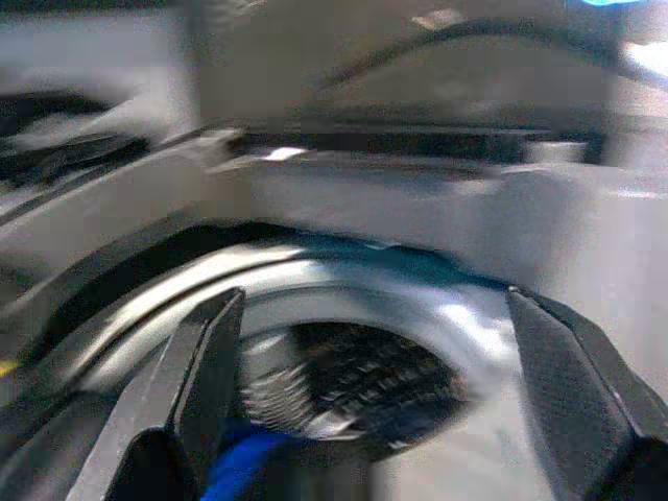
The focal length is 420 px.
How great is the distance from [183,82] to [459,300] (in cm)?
38.8

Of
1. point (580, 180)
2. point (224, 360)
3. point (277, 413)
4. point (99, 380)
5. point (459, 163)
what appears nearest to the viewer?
point (224, 360)

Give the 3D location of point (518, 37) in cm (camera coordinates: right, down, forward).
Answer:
(11.4, -12.9, 26.3)

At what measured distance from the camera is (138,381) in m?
0.075

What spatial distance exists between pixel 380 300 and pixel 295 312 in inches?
4.40

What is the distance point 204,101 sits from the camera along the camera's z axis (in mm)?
481

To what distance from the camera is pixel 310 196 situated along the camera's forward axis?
16.46 inches

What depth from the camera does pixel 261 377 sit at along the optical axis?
0.577 m

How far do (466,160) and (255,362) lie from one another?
15.16 inches

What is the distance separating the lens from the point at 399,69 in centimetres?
32.5

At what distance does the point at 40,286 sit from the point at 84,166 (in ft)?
0.447

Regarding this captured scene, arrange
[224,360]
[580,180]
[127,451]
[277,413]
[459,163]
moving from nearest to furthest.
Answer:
[127,451] → [224,360] → [580,180] → [459,163] → [277,413]

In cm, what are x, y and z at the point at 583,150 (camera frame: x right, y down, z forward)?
(15.1, -5.7, 25.5)

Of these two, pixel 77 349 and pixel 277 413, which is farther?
pixel 277 413

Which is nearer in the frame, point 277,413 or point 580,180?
point 580,180

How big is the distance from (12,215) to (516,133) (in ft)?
1.376

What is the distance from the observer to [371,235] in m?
0.390

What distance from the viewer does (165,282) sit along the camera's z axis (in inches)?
18.71

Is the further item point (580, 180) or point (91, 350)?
point (91, 350)

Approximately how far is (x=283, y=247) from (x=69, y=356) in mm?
239

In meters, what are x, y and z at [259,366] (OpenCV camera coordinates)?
(-0.102, 0.164, 0.562)

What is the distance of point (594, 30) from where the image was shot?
0.236 metres

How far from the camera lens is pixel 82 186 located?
40.9 centimetres
